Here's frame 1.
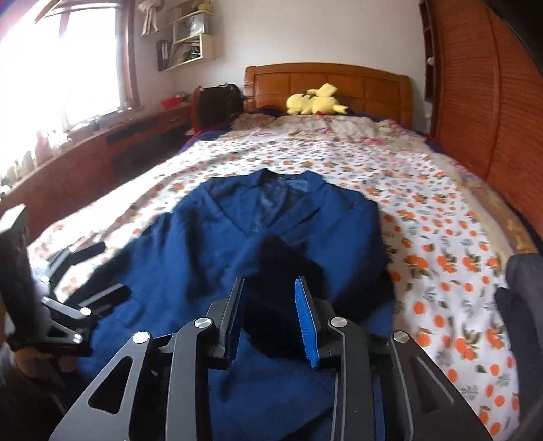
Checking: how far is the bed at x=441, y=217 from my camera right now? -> 37.9 cm
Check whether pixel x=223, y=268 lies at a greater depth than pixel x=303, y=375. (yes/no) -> yes
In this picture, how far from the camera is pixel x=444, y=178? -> 49.4 cm
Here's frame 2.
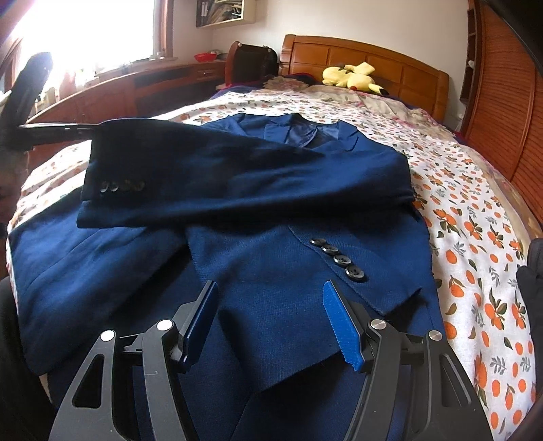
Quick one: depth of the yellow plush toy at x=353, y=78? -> 115.0 cm
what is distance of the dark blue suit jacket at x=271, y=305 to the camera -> 12.5 cm
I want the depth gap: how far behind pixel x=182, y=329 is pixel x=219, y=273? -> 7.1 cm
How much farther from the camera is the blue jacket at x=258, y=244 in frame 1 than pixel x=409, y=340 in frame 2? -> 17.4 cm
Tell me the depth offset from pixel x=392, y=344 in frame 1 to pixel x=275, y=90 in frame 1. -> 146.2 cm
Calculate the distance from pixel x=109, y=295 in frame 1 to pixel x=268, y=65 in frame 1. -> 202.7 cm
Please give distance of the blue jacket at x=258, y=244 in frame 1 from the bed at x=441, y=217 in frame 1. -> 45.0 cm
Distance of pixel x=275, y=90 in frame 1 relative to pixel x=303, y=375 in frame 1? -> 192.7 cm
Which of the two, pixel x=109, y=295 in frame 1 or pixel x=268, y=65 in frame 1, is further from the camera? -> pixel x=268, y=65 in frame 1
